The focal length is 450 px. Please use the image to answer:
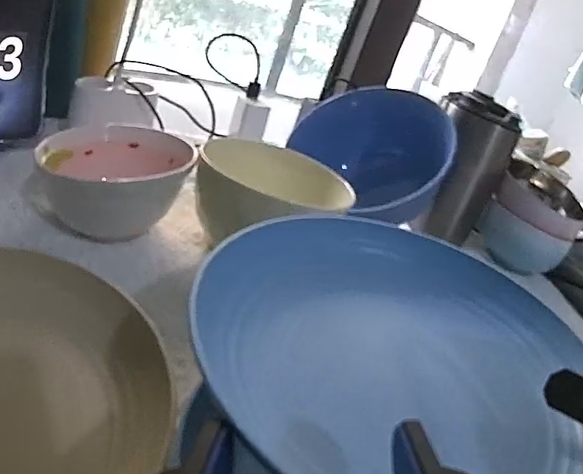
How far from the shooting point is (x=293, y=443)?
5.46 inches

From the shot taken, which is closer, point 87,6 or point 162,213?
point 162,213

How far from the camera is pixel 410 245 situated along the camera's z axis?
24.7cm

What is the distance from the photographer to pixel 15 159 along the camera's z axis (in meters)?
0.37

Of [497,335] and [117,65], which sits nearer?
[497,335]

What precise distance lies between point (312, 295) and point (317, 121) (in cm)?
29.3

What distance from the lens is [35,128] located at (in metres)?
0.39

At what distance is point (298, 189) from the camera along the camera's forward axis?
376mm

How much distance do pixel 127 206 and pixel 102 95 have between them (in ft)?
0.65

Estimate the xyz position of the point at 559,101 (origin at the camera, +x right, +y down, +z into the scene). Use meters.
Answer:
(1.551, -0.882, 2.261)

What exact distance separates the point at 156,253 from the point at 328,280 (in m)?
0.14

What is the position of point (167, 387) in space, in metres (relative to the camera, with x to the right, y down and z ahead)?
(-0.054, 0.062, 0.179)

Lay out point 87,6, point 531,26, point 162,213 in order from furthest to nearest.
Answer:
point 531,26, point 87,6, point 162,213

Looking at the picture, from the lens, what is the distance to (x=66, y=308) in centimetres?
21.7

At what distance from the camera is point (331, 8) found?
1.95 meters

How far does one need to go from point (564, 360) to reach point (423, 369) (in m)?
0.08

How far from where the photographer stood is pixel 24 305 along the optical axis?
8.38 inches

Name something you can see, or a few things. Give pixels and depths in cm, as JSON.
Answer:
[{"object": "light blue plate", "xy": [387, 361], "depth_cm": 19.3}]
